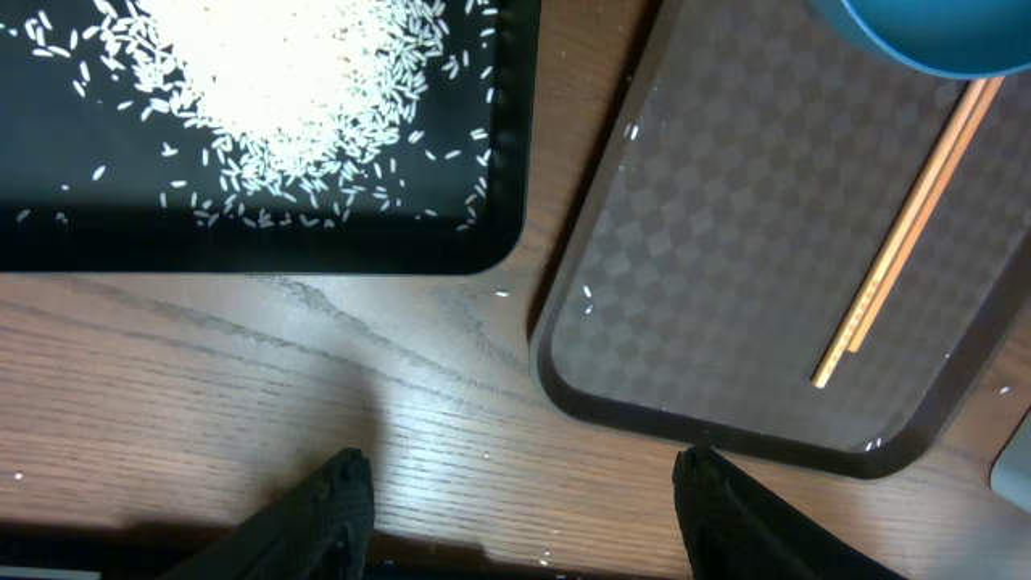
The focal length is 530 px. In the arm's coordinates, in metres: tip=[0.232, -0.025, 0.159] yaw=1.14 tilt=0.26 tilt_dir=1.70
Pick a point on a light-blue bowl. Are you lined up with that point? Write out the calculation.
Light-blue bowl: pixel (960, 39)
Going straight down, the gripper lands at: (447, 268)
Gap right in the picture ≈ 0.241 m
Gap up in the picture ≈ 0.101 m
Picture right, in the arm's axes = (cos(yaw), sin(yaw)) = (cos(1.14), sin(1.14)) = (0.418, 0.909)
Picture up, in the arm's axes = (-sin(yaw), cos(yaw)) = (-0.909, 0.418)
Move = gap right × picture right + gap up × picture up = 0.241 × (0.418, 0.909) + 0.101 × (-0.909, 0.418) = (0.009, 0.261) m
Target = tip + move = (0.232, -0.025) + (0.009, 0.261) = (0.241, 0.236) m
Distance to move = √(0.009² + 0.261²) = 0.261 m
Lined up (within 0.02 m)? 0.261 ≥ 0.02, so no
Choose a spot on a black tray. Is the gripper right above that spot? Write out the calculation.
Black tray: pixel (66, 134)
Going straight down, the gripper lands at: (447, 268)
Gap right in the picture ≈ -0.146 m
Gap up in the picture ≈ 0.054 m
Picture right, in the arm's axes = (cos(yaw), sin(yaw)) = (cos(1.14), sin(1.14)) = (0.418, 0.909)
Picture up, in the arm's axes = (-sin(yaw), cos(yaw)) = (-0.909, 0.418)
Move = gap right × picture right + gap up × picture up = -0.146 × (0.418, 0.909) + 0.054 × (-0.909, 0.418) = (-0.110, -0.110) m
Target = tip + move = (0.232, -0.025) + (-0.110, -0.110) = (0.122, -0.135) m
Distance to move = √((-0.110)² + (-0.110)²) = 0.156 m
Lined up (within 0.02 m)? 0.156 ≥ 0.02, so no
